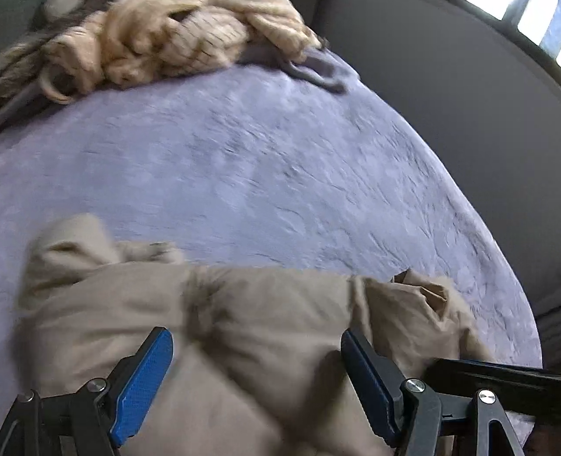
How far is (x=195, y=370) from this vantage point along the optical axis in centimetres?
10.5

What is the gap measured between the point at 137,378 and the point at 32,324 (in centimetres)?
9.3

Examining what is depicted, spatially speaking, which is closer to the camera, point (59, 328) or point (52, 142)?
point (59, 328)

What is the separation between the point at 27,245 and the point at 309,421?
1.062 feet

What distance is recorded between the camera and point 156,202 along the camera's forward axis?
0.855 feet

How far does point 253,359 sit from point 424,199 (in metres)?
0.332

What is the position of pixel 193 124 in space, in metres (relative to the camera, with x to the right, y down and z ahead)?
(-0.119, -0.149, 0.344)

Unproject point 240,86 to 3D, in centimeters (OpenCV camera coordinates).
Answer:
(-6.4, -24.9, 42.0)

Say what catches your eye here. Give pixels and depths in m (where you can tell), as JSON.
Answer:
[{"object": "tan puffer jacket", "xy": [254, 354], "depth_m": 0.108}, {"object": "dark grey wall", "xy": [451, 91]}, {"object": "lavender bedspread", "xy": [254, 170], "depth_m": 0.310}]

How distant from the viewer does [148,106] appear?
367 millimetres

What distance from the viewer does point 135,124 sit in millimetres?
333

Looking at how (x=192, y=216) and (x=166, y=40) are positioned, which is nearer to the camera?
(x=192, y=216)

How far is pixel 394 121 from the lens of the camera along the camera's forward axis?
43.3 cm

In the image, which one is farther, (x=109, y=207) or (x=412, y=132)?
(x=412, y=132)

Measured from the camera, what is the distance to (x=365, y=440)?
8.7 cm

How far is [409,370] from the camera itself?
112 mm

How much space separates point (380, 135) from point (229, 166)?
0.834ft

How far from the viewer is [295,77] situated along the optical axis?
1.577 feet
